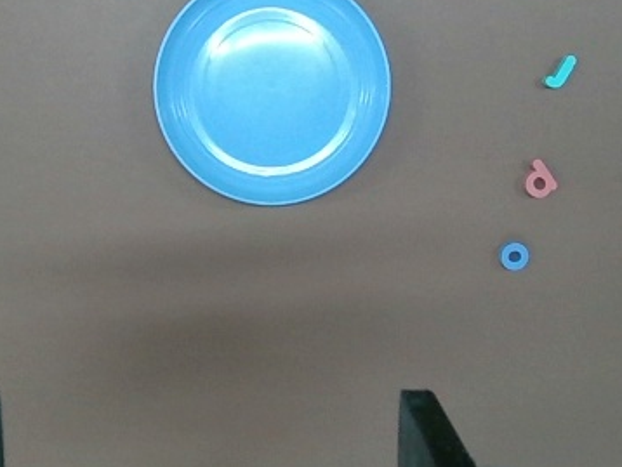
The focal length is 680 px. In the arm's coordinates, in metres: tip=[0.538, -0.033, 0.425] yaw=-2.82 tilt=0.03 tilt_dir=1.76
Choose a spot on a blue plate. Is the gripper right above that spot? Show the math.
Blue plate: pixel (271, 70)
Going straight down, the gripper lands at: (236, 164)
Gap right in the image ≈ 0.033 m
Gap up in the image ≈ 0.080 m
Image right, in the arm's axes = (cos(yaw), sin(yaw)) = (cos(-2.82), sin(-2.82)) = (-0.949, -0.316)
Image up, in the arm's axes = (-sin(yaw), cos(yaw)) = (0.316, -0.949)
Move = gap right × image right + gap up × image up = 0.033 × (-0.949, -0.316) + 0.080 × (0.316, -0.949) = (-0.006, -0.086) m
New position = tip + move = (0.538, -0.033) + (-0.006, -0.086) = (0.532, -0.119) m
Length of the move = √((-0.006)² + (-0.086)²) = 0.086 m
Lined up (within 0.02 m)? 0.086 ≥ 0.02, so no
